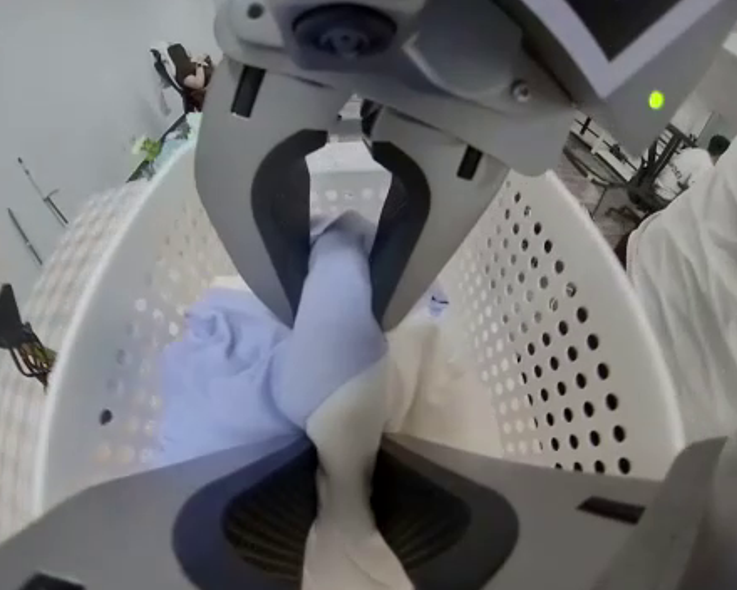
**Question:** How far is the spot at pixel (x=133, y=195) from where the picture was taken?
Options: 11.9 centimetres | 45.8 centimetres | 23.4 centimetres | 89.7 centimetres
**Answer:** 45.8 centimetres

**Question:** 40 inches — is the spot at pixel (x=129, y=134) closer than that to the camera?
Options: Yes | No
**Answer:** No

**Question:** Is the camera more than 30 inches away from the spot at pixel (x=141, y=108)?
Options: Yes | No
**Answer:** Yes

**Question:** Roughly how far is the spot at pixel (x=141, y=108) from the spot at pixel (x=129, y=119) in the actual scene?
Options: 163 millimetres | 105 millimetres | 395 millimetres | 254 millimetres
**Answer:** 254 millimetres

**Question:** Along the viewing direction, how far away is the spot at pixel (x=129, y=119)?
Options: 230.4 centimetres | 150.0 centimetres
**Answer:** 150.0 centimetres

